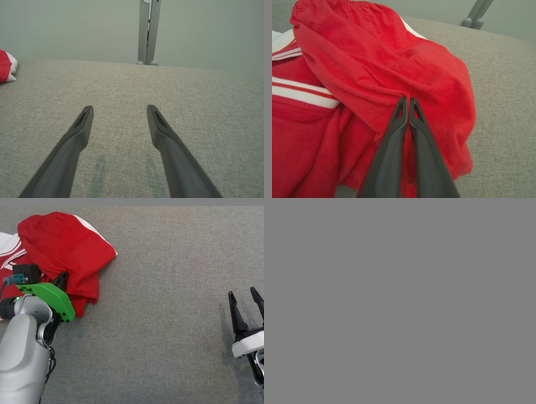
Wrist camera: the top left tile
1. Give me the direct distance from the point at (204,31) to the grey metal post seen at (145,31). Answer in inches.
Estimated: 8 inches.
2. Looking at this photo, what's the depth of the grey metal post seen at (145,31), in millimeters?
It's about 506 millimeters away.
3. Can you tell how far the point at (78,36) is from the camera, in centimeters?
I'd estimate 53 centimeters.
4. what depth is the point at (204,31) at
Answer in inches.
19 inches from the camera.
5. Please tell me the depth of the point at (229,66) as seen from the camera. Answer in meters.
0.54 meters or so.
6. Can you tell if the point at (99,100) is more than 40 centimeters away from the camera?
No
